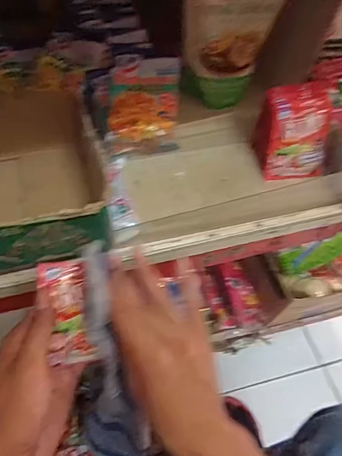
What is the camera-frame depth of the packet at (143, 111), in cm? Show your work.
Edge pixels: (143, 59), (143, 154)
True span across the view ~ 12.9 cm
Span in the image = 154 - 59 = 95 px
Focal length ~ 390 px
Depth = focal length * true span / span in the image = 390 * 12.9 / 95 = 53.0 cm
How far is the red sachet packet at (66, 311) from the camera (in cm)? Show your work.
Edge pixels: (57, 262), (73, 364)
True span across the view ~ 8.9 cm
Span in the image = sqrt((73 - 57)**2 + (364 - 262)**2) = 103 px
Depth = focal length * true span / span in the image = 390 * 8.9 / 103 = 33.7 cm
